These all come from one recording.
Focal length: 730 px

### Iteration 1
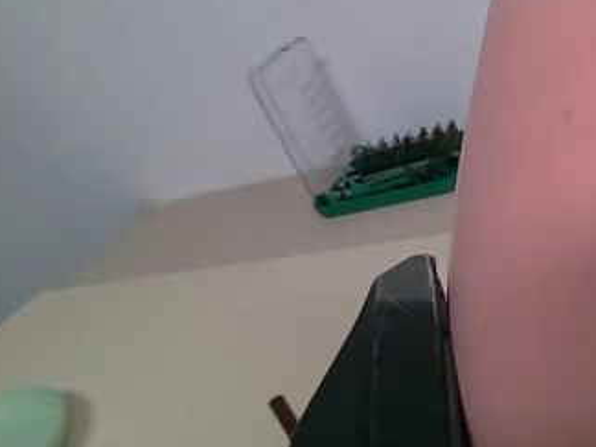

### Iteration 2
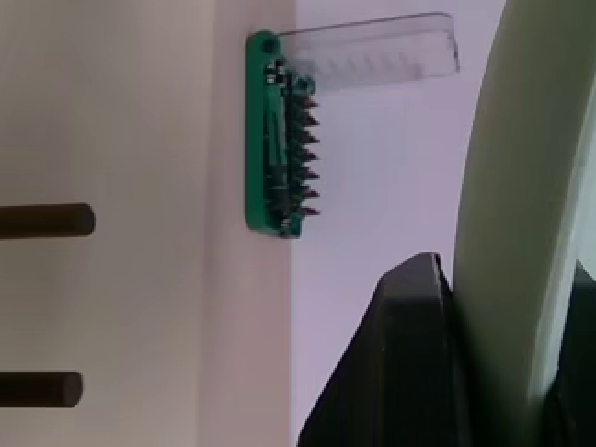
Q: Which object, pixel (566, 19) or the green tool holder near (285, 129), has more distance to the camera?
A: The green tool holder near (285, 129)
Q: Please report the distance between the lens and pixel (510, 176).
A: 0.07 m
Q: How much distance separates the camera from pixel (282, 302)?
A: 0.62 m
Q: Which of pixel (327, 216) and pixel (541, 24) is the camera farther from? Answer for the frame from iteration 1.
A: Pixel (327, 216)
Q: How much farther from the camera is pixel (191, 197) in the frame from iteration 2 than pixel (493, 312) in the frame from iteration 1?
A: 0.41 m
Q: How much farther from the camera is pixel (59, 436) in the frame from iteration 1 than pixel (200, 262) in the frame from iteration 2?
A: 0.08 m
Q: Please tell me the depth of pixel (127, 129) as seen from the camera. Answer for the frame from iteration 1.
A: 0.93 m
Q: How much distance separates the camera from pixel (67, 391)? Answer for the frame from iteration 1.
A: 0.63 m
